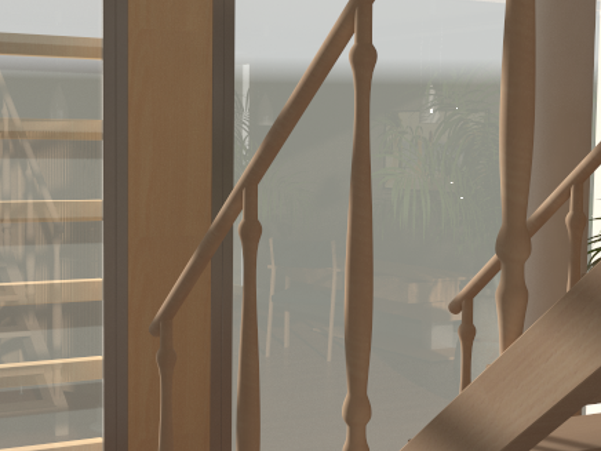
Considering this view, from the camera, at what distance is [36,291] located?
4.55 m

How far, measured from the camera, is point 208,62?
4.85m

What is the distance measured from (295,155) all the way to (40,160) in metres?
1.10

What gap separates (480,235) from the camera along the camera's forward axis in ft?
18.5

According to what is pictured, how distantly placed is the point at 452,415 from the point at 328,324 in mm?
3293

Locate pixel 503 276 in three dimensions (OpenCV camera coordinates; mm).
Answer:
(309, 78, 1860)

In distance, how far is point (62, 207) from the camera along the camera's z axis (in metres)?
4.58

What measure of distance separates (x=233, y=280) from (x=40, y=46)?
1.22 metres

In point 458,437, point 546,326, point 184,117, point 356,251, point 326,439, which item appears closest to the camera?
point 546,326

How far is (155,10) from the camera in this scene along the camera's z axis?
4.72m

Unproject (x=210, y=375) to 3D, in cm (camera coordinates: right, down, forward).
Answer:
(-37, 61, 494)

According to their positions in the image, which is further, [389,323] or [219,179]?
[389,323]

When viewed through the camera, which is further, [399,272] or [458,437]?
[399,272]

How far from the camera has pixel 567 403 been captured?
1.75 meters

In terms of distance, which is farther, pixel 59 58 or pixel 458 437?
pixel 59 58

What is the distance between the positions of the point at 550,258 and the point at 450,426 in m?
1.66

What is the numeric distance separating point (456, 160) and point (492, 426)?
3739 millimetres

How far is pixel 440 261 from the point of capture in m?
5.52

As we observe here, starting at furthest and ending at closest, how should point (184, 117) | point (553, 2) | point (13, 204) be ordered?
point (184, 117), point (13, 204), point (553, 2)

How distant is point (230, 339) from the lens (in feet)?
16.3

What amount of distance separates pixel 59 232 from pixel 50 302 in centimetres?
27

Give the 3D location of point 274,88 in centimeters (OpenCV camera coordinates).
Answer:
(-10, -56, 503)

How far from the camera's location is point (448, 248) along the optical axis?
5.54 meters
